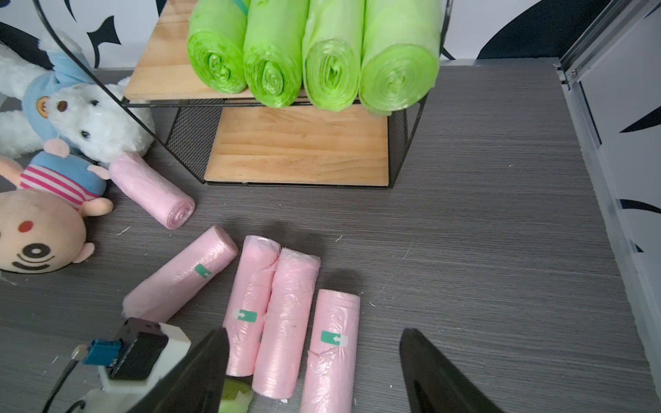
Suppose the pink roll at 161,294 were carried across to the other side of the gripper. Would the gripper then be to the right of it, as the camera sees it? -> No.
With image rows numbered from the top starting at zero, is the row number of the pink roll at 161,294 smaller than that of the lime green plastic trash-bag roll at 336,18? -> No.
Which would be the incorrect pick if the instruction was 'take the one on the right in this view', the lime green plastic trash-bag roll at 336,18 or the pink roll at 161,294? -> The pink roll.
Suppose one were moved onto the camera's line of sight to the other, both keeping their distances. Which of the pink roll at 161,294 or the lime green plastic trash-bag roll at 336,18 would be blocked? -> The pink roll.
